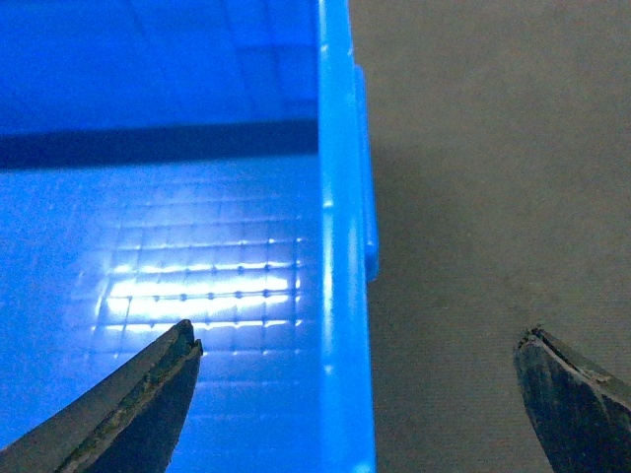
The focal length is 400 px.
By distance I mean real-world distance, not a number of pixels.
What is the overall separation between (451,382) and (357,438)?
182mm

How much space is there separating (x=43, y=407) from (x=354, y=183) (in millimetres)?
271

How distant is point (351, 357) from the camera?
0.118 metres

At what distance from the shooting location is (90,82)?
0.317 m

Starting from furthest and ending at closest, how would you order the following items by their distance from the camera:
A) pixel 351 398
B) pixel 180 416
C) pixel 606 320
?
pixel 606 320 > pixel 351 398 > pixel 180 416

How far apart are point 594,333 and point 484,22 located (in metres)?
0.357

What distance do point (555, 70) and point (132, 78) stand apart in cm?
40.3

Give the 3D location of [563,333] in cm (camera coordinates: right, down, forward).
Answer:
(17.2, 6.3, 27.9)

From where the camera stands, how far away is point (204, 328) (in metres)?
0.284

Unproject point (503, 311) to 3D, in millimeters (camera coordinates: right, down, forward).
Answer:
(133, 49, 288)

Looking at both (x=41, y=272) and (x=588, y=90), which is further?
(x=588, y=90)

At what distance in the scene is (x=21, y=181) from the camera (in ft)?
1.155

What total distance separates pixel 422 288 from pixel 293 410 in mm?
129

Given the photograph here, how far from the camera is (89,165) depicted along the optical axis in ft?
1.164

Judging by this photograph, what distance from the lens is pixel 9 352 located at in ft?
0.939

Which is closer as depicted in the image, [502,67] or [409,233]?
[409,233]

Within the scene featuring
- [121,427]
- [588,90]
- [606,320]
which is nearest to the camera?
[121,427]

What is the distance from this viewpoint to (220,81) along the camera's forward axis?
1.040 feet

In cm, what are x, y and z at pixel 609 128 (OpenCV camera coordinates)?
(26.6, -10.8, 36.2)

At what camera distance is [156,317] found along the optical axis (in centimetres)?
29.0

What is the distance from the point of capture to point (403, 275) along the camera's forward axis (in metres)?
0.305

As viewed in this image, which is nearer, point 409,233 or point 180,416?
point 180,416

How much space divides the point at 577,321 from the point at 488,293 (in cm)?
6.3
